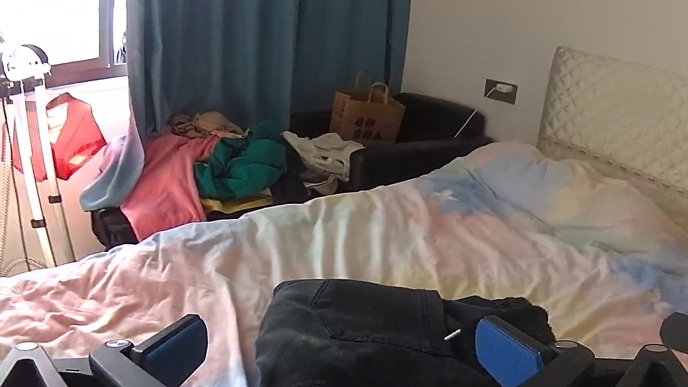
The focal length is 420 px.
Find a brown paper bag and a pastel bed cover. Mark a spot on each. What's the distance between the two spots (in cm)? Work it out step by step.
Brown paper bag: at (367, 111), depth: about 180.8 cm
Pastel bed cover: at (395, 232), depth: about 86.3 cm
Gap in the image plane: about 50.1 cm
Depth gap = 180.8 - 86.3 = 94.5 cm
Straight-line distance = sqrt(gap in the image plane^2 + depth gap^2) = sqrt(50.1^2 + 94.5^2) = 107.0 cm
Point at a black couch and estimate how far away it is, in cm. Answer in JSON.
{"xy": [423, 148], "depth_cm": 142.7}
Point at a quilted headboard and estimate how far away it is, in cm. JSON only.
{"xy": [675, 131], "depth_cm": 94.6}
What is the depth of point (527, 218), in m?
0.96
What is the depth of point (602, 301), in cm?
64.5
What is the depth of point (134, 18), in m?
1.24
